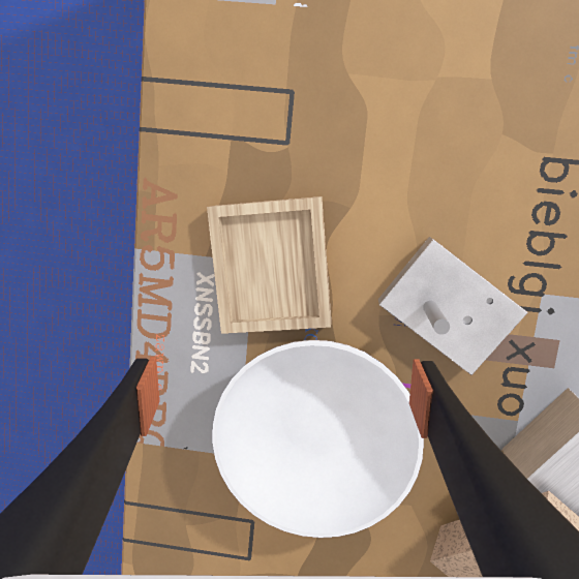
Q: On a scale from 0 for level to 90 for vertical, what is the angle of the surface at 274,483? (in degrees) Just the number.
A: 47
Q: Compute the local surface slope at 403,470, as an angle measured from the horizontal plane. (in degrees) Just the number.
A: 68
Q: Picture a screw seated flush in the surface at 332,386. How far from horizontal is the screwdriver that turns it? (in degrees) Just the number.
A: 88
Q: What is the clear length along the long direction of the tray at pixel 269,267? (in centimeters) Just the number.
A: 7
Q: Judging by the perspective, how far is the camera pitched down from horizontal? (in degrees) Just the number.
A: 77
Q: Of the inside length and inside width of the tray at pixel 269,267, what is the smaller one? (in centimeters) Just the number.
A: 6
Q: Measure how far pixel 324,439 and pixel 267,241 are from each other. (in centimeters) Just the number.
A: 15
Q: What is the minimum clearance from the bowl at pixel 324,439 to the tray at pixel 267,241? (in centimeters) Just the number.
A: 1
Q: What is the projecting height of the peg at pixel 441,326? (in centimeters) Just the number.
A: 5
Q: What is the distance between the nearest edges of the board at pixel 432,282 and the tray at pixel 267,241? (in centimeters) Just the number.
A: 3
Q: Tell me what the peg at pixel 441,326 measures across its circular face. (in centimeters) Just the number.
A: 1
